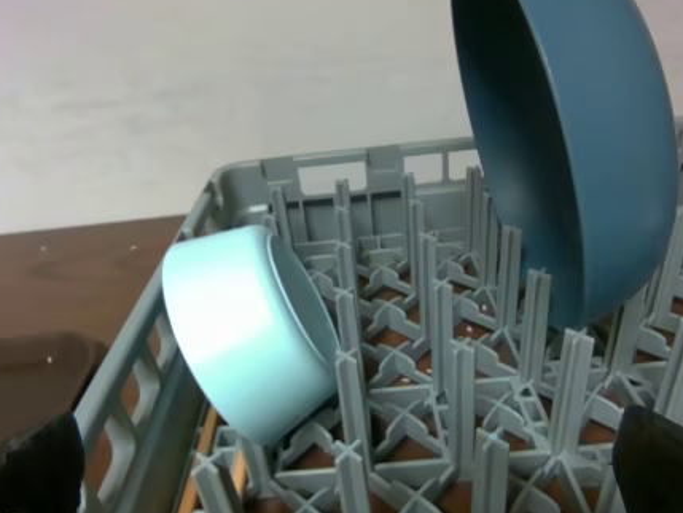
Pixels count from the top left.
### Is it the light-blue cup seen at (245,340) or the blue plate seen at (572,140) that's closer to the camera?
The blue plate

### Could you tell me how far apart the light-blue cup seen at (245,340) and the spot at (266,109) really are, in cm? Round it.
40 cm

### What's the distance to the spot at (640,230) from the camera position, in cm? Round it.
19 cm

